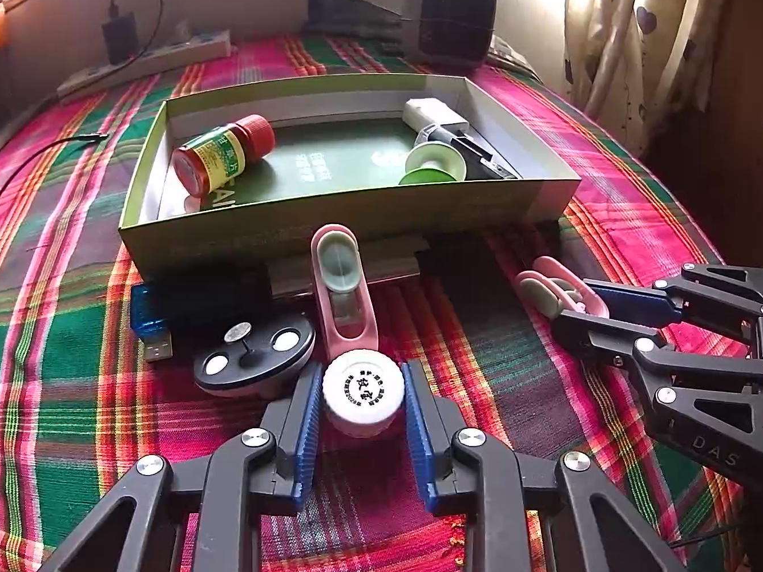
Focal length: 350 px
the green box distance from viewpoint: 12.4 centimetres
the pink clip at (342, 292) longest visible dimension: 4.6 centimetres
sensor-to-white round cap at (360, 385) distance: 10.9 centimetres
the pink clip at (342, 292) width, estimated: 1.8 centimetres
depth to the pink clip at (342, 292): 12.2 centimetres
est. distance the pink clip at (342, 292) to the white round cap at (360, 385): 3.3 centimetres
